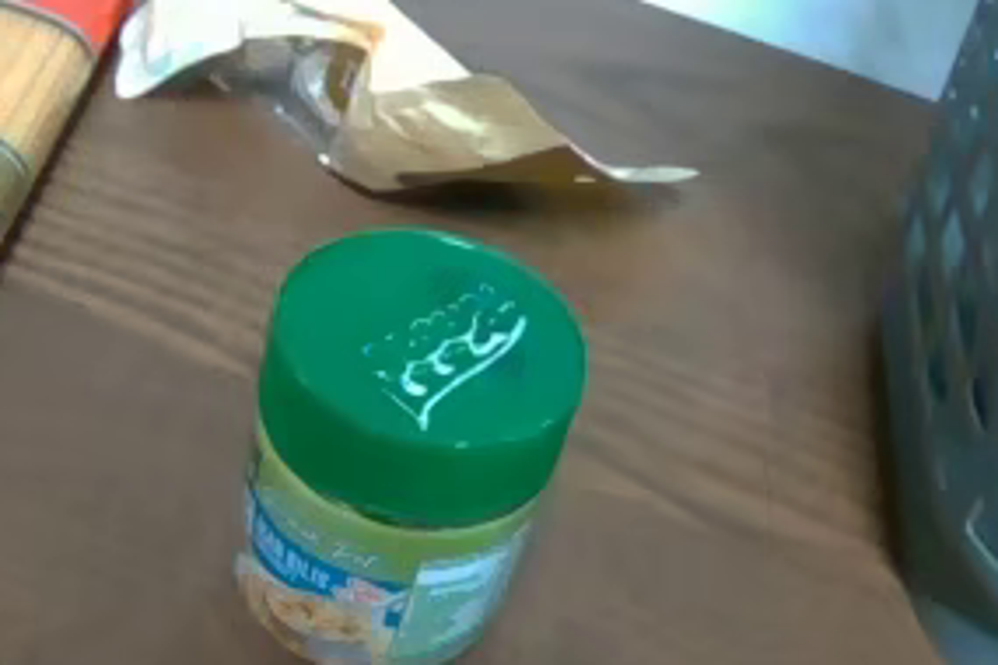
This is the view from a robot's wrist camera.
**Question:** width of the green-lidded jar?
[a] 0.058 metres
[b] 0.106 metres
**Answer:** [a] 0.058 metres

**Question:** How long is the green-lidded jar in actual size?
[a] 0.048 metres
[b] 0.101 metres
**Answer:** [b] 0.101 metres

